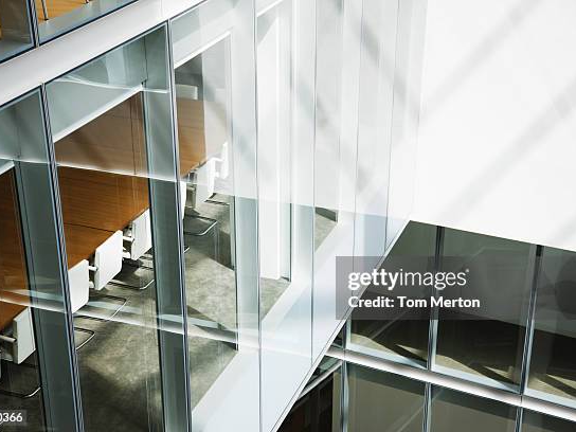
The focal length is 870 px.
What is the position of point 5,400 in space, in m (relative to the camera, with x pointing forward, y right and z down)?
(3.68, -1.20, 0.78)

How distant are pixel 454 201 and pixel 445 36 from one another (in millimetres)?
1851

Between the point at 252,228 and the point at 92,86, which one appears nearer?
the point at 92,86

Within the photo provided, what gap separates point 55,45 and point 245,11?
1.95m

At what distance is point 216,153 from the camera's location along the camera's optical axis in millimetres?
5151

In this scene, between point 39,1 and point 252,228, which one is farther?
point 252,228

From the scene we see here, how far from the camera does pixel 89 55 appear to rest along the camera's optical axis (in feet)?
12.0

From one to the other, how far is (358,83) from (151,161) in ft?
11.0

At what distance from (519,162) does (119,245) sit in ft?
19.6

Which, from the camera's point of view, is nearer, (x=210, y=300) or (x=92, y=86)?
(x=92, y=86)

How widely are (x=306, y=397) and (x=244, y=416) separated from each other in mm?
6060

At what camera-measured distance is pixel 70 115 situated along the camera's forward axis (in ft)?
12.3

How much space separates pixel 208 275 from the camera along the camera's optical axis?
534cm

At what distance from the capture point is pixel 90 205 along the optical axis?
13.2 feet

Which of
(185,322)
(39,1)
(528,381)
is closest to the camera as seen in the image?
(39,1)

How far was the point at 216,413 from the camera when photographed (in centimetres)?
565

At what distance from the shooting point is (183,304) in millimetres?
4876

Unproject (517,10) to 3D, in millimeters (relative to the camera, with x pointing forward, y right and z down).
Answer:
(8622, 2259, -2030)

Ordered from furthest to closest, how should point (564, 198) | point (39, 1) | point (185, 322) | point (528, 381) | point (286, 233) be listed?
1. point (528, 381)
2. point (564, 198)
3. point (286, 233)
4. point (185, 322)
5. point (39, 1)

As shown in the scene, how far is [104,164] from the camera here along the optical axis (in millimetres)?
4091

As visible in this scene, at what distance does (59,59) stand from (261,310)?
9.89 feet

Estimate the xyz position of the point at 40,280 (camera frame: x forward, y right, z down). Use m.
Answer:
(3.72, -1.06, 0.27)

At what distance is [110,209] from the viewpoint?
4.25 metres
